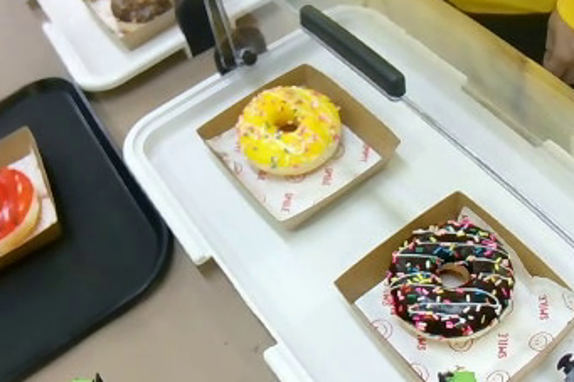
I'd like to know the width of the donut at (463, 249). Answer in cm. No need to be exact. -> 9 centimeters
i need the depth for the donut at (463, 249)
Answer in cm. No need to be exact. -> 43 centimeters
